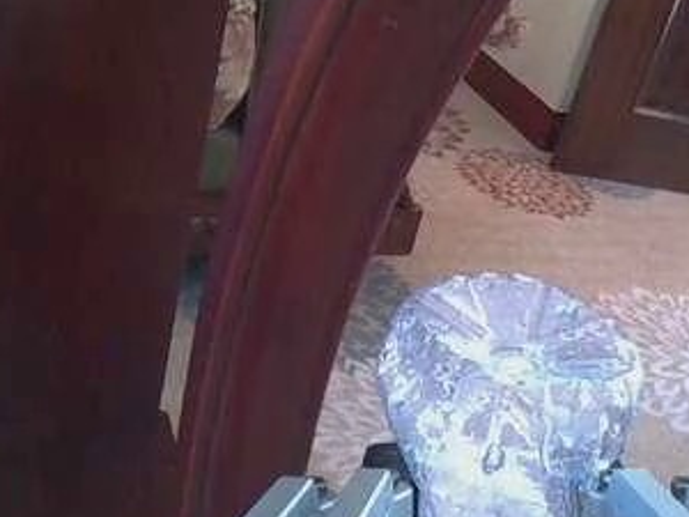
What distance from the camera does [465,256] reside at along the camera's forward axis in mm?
1508

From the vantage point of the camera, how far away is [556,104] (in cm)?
196.7

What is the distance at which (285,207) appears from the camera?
1.355 ft

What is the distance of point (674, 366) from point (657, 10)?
0.807m

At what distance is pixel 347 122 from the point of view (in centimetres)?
38.2

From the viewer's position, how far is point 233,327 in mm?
449

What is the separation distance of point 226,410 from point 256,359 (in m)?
0.035

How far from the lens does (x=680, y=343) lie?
1.416 metres

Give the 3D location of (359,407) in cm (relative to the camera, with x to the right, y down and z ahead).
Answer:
(2.0, 18.5, 111.7)

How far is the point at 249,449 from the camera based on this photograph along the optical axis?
0.490 m

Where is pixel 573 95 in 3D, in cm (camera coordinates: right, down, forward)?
(49.5, -35.4, 190.5)

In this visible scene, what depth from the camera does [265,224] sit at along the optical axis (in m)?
0.418

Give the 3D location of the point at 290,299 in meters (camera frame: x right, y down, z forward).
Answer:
(-0.025, 0.020, 0.445)

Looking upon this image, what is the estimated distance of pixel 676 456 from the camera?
1.164 meters
